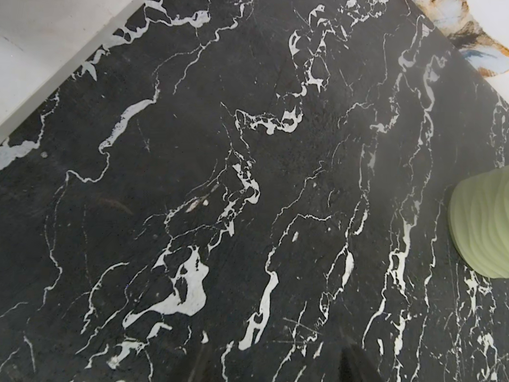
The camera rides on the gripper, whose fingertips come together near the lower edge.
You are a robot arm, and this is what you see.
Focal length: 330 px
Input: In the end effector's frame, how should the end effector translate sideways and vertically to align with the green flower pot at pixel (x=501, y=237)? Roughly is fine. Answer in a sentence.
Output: In the gripper frame, pointing the fingers straight at the green flower pot at pixel (x=501, y=237) calls for a shift of 19 cm right and 8 cm down.
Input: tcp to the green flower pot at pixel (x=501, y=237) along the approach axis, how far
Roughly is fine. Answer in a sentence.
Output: Along where the gripper points, the separation between its tips and the green flower pot at pixel (x=501, y=237) is 17 cm.
